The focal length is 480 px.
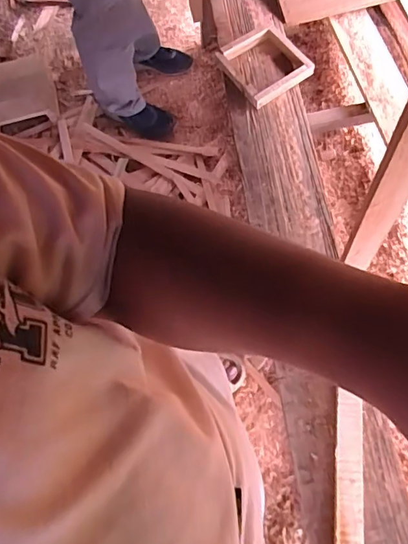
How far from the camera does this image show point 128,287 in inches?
13.46

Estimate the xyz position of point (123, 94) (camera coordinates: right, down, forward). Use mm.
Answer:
(-248, -582, 1479)

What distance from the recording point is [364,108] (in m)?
0.90

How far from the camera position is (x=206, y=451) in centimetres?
36.9

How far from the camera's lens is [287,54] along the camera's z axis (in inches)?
35.82

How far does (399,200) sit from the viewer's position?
501 millimetres

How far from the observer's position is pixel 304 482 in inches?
30.16

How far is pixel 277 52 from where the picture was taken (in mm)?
923

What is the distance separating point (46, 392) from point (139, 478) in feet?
0.29

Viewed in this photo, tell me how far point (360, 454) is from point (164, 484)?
1.673ft

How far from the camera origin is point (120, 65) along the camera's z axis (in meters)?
1.34

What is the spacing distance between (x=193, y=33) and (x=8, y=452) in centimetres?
184.9

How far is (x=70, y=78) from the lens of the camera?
174.6 centimetres

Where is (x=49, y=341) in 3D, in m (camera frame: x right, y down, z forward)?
(-0.072, 0.028, 0.262)

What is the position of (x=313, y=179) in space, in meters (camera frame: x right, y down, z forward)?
(0.211, -0.182, 0.862)
